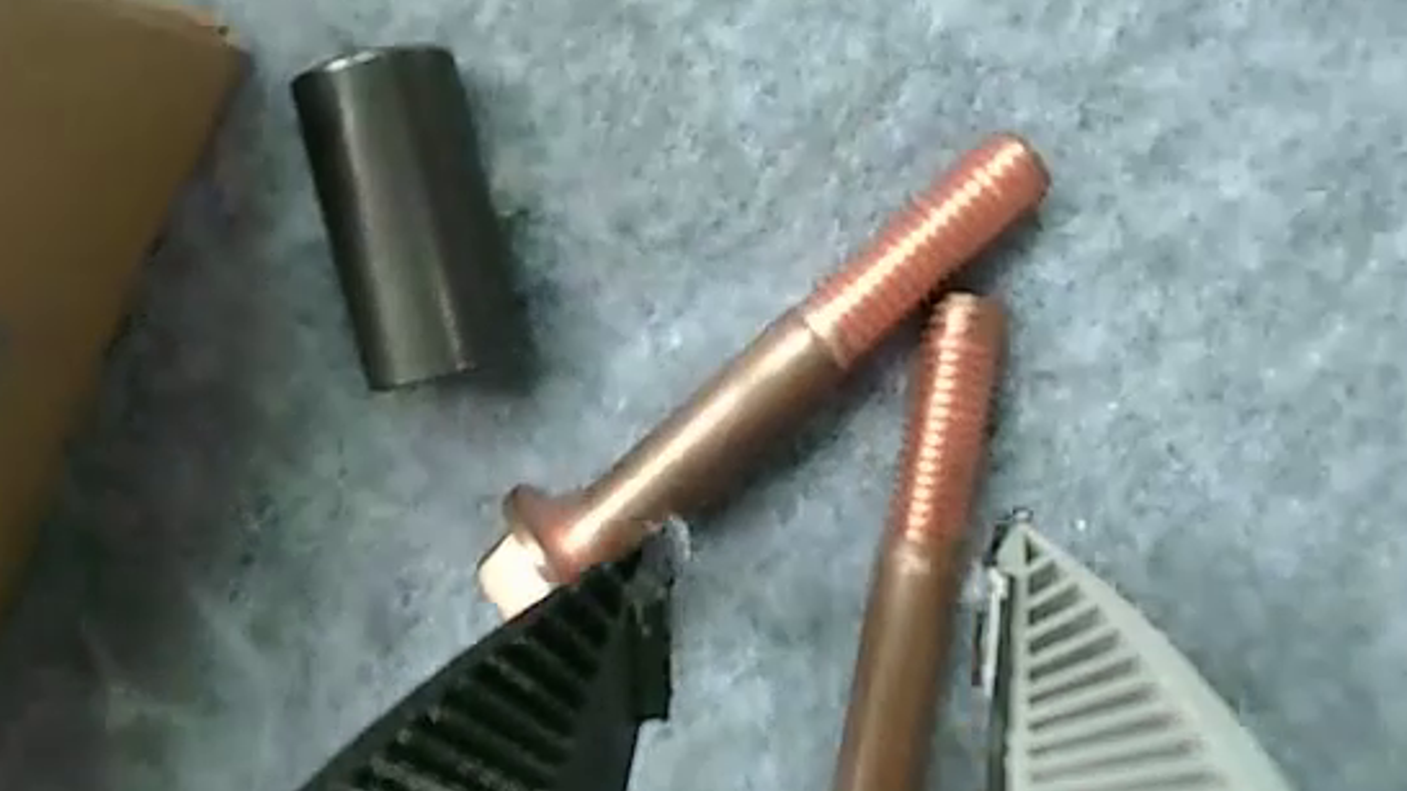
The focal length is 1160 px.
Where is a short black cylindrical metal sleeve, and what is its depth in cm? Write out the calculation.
Location: (403, 220)
Opposite edges: (370, 50), (455, 380)
Span in pixels = √((455 - 370)² + (380 - 50)²) = 341 px
Real span ≈ 3.5 cm
Depth = focal length · real span / span in pixels = 1160 · 3.5 / 341 = 11.9 cm
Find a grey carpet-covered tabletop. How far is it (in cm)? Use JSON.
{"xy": [1238, 88], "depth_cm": 12.6}
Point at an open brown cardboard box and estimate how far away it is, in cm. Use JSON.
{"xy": [6, 246], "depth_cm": 11.2}
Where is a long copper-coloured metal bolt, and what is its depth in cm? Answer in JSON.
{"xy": [892, 658], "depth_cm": 13.0}
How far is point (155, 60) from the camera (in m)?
0.119
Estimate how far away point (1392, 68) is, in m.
0.125
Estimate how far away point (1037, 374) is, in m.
0.133
